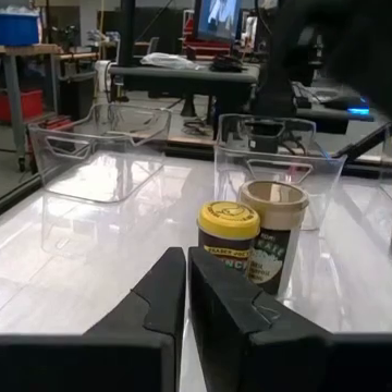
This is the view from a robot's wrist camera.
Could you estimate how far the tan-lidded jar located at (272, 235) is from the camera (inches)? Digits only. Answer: 12.5
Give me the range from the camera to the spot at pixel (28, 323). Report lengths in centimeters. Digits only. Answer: 29.5
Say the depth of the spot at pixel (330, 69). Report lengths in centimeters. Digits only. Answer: 25.7
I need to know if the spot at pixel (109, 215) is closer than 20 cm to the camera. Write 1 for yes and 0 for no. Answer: 0
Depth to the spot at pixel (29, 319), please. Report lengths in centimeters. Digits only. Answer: 30.0
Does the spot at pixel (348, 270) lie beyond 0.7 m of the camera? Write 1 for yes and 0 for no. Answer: 0
